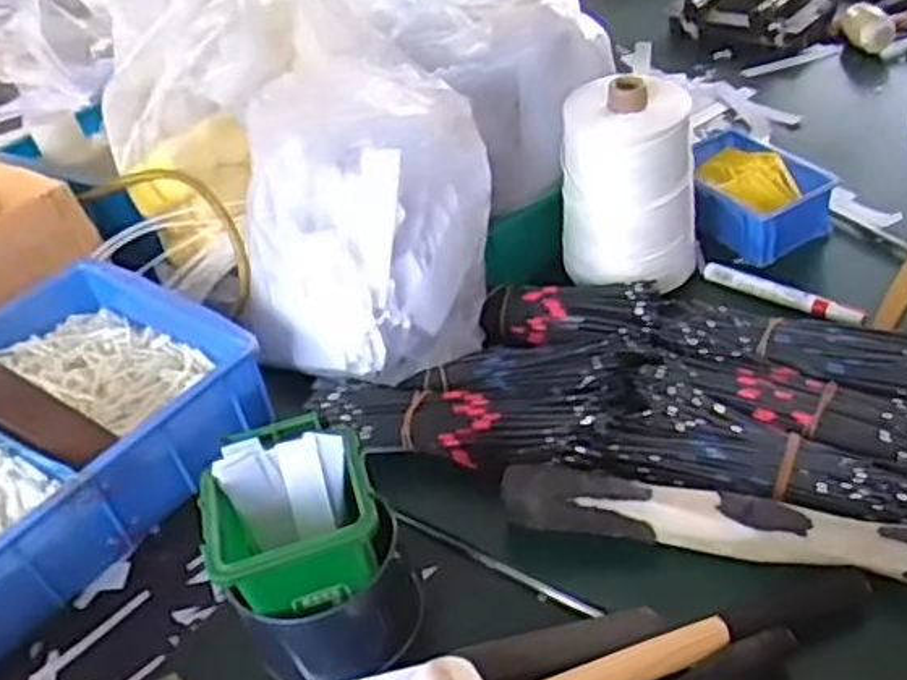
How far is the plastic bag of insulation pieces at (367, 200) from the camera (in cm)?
67.1
